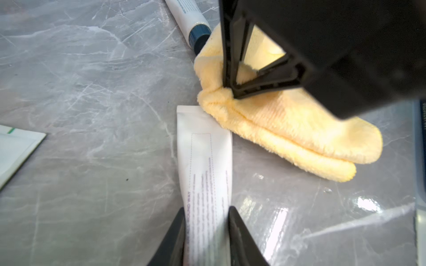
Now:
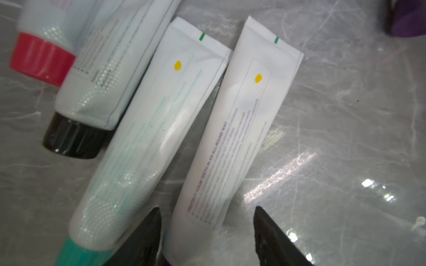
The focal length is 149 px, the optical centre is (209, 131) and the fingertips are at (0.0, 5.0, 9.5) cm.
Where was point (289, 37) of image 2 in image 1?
[35, 123]
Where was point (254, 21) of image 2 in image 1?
out of view
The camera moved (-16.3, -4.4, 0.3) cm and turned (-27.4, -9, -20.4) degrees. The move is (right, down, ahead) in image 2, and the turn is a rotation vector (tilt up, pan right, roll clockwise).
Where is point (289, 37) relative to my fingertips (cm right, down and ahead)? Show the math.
In image 1: (35, 123)
Lens distortion: small
Corrected for the turn = (35, 123) rotated by (27.4, 9, 20.4) degrees = (75, -13)
Parallax in x = 75 − 289 = -214 px
Pixels from centre = 75 − 209 = -134 px
Depth = (focal length × move right − pixels from centre × move ahead) ÷ parallax = (149 × (-16.3) − (-134) × 0.3) ÷ (-214) = (-2428.7 − (-40.2)) ÷ (-214) = -2388.5 ÷ (-214) = 11.2 cm
Right of the camera ≈ 6.1 cm
Down from the camera ≈ -6.6 cm
Offset = (right, down, depth) − fingertips = (6.1, -6.6, 11.2) − (0.0, 5.0, 9.5) = (6.1, -11.6, 1.7) cm
Between the fingers? no
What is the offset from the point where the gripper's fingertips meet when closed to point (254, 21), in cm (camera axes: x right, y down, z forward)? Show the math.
In image 1: out of view, so can't triangulate
Depth ≈ 10.9 cm
Right of the camera ≈ 3.3 cm
Down from the camera ≈ -7.6 cm
Offset = (right, down, depth) − fingertips = (3.3, -7.6, 10.9) − (0.0, 5.0, 9.5) = (3.3, -12.6, 1.4) cm
Between the fingers? no
